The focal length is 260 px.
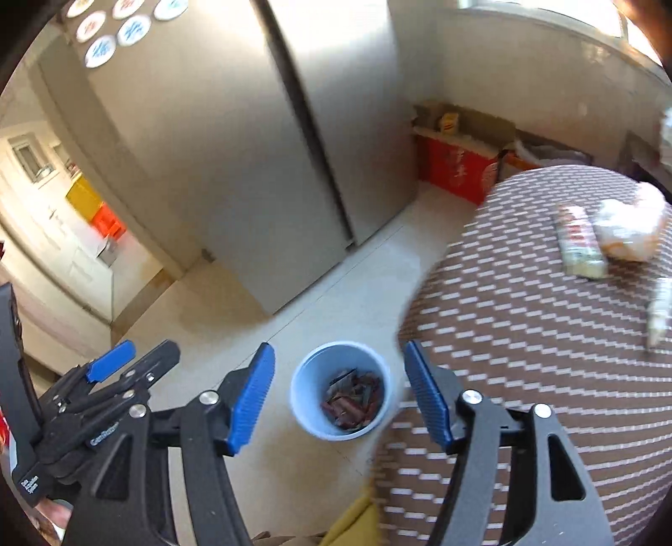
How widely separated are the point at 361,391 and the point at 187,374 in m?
0.792

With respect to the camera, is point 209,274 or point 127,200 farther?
point 209,274

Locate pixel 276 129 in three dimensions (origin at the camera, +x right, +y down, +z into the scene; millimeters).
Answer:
(-165, -400, 577)

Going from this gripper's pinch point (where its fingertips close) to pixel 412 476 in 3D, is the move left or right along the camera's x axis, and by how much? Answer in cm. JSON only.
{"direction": "right", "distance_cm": 3.2}

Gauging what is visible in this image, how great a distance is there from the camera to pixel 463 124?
985mm

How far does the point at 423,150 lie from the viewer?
108.9cm

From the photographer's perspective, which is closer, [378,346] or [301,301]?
[378,346]

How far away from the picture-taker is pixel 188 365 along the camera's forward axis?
0.986 meters

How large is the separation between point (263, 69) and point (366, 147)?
1.514 feet

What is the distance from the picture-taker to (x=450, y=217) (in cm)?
108.4

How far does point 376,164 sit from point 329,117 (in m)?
0.296

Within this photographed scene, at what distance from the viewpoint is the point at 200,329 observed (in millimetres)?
1085

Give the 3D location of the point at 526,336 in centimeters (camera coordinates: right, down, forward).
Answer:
(10.3, 3.0, 11.2)

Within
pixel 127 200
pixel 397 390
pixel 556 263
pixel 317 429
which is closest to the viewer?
pixel 556 263

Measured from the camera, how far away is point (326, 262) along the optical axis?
3.326 ft

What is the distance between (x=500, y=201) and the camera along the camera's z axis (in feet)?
0.587

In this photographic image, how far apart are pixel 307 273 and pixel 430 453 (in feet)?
2.983

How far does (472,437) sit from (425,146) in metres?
1.275

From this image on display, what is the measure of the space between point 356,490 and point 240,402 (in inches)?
30.60

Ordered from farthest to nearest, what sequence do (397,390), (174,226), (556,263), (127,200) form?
(174,226)
(127,200)
(397,390)
(556,263)

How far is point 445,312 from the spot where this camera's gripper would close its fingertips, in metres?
0.064

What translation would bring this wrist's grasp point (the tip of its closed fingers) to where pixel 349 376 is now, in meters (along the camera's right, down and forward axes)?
(0.029, 0.244, 0.603)

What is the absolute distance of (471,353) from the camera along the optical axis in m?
0.119

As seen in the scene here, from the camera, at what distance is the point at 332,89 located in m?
0.591

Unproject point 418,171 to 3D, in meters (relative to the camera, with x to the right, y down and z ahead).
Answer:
(0.422, -0.584, 1.234)

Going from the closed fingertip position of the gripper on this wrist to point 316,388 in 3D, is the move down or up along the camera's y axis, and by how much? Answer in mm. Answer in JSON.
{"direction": "down", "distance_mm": 262}

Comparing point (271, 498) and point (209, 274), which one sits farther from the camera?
point (209, 274)
